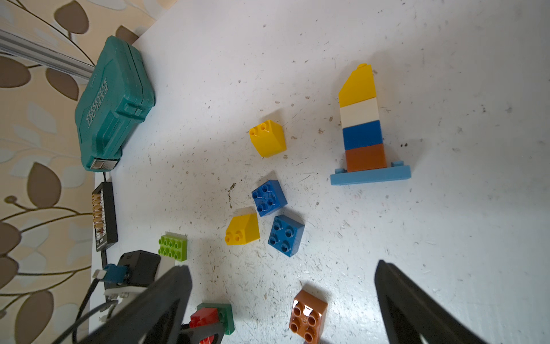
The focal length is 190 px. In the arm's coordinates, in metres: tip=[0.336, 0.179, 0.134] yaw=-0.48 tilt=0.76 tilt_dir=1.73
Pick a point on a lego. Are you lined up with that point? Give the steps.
Lego: pixel (266, 134)
Where the gripper would land if it went straight down: (340, 233)
Error right in the image ≈ -0.074 m
Error up in the image ≈ 0.103 m
Image right, in the arm's axes = (cos(yaw), sin(yaw)) = (cos(-0.48), sin(-0.48)) = (0.887, -0.462)
Image up, in the arm's axes = (-sin(yaw), cos(yaw)) = (0.462, 0.887)
Move = error right · image right + error up · image up = -0.074 · (0.887, -0.462) + 0.103 · (0.462, 0.887) = (-0.018, 0.126) m
Target = tip + move = (0.336, 0.179) + (-0.018, 0.126) = (0.318, 0.305) m
Length of the move = √((-0.018)² + 0.126²) = 0.127 m
Lined up (within 0.02 m)? 0.127 ≥ 0.02, so no
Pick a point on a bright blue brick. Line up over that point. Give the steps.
Bright blue brick: pixel (268, 196)
Where the gripper would land if it went straight down: (340, 233)
Error right in the image ≈ -0.078 m
Error up in the image ≈ 0.036 m
Image right, in the arm's axes = (cos(yaw), sin(yaw)) = (cos(-0.48), sin(-0.48)) = (0.887, -0.462)
Image up, in the arm's axes = (-sin(yaw), cos(yaw)) = (0.462, 0.887)
Move = error right · image right + error up · image up = -0.078 · (0.887, -0.462) + 0.036 · (0.462, 0.887) = (-0.053, 0.068) m
Target = tip + move = (0.336, 0.179) + (-0.053, 0.068) = (0.283, 0.247) m
Length of the move = √((-0.053)² + 0.068²) = 0.086 m
Lined up to begin with (within 0.02 m)? 0.086 ≥ 0.02, so no
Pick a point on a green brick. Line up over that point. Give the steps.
Green brick: pixel (172, 248)
Where the gripper would land if it went straight down: (340, 233)
Error right in the image ≈ -0.276 m
Error up in the image ≈ -0.050 m
Image right, in the arm's axes = (cos(yaw), sin(yaw)) = (cos(-0.48), sin(-0.48)) = (0.887, -0.462)
Image up, in the arm's axes = (-sin(yaw), cos(yaw)) = (0.462, 0.887)
Move = error right · image right + error up · image up = -0.276 · (0.887, -0.462) + (-0.050) · (0.462, 0.887) = (-0.268, 0.083) m
Target = tip + move = (0.336, 0.179) + (-0.268, 0.083) = (0.068, 0.262) m
Length of the move = √((-0.268)² + 0.083²) = 0.281 m
Lined up to begin with (within 0.02 m)? 0.281 ≥ 0.02, so no
